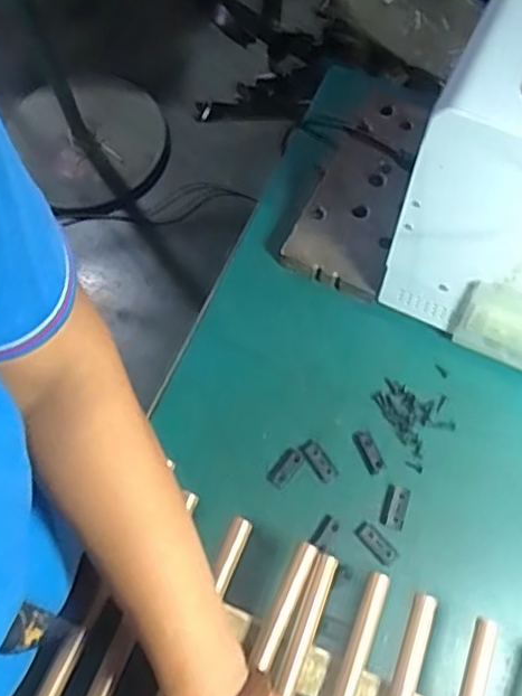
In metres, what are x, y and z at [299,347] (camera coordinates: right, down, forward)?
(0.036, -0.001, 0.651)

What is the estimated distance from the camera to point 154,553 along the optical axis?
0.406 m

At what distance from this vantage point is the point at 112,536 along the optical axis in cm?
39.8

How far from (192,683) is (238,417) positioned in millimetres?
247

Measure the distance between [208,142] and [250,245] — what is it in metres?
1.249

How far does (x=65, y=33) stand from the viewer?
1899mm

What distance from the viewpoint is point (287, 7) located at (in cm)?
199.0

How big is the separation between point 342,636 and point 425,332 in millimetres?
275

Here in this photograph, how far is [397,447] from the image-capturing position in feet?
2.011

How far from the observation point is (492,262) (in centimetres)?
51.1

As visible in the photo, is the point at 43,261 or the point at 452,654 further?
the point at 452,654

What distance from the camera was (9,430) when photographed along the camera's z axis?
326 mm

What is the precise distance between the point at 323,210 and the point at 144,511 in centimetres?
38.8

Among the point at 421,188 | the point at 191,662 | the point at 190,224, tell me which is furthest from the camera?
the point at 190,224

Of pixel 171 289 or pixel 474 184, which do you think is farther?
pixel 171 289

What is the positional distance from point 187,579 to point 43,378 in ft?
0.494

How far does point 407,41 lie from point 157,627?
3.284 feet

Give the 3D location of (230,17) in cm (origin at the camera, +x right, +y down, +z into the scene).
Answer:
(-9.3, -101.6, 207.3)

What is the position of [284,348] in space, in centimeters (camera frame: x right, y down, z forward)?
(2.2, 0.0, 65.1)

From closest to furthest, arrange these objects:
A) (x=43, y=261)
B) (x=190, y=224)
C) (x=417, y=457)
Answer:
(x=43, y=261), (x=417, y=457), (x=190, y=224)

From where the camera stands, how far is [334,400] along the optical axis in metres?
0.633

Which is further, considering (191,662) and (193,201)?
(193,201)

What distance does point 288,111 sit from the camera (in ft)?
5.807
